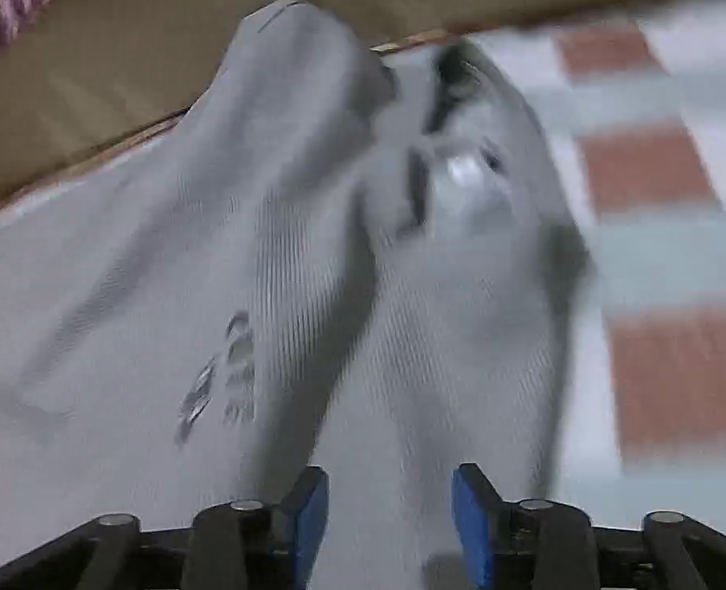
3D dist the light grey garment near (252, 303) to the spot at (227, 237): 7.4cm
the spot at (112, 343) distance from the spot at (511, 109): 29.9cm
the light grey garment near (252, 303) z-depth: 33.4cm
